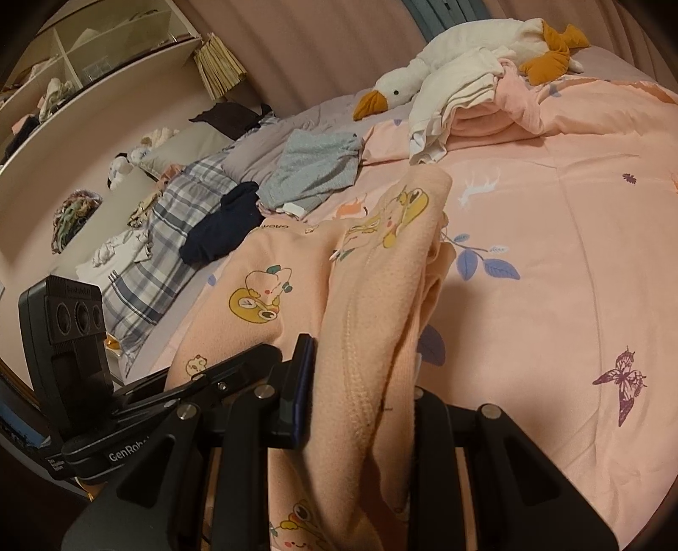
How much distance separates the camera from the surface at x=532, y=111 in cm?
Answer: Around 26.2 centimetres
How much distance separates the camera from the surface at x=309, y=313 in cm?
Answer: Around 14.0 centimetres
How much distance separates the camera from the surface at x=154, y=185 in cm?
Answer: Around 90.5 centimetres
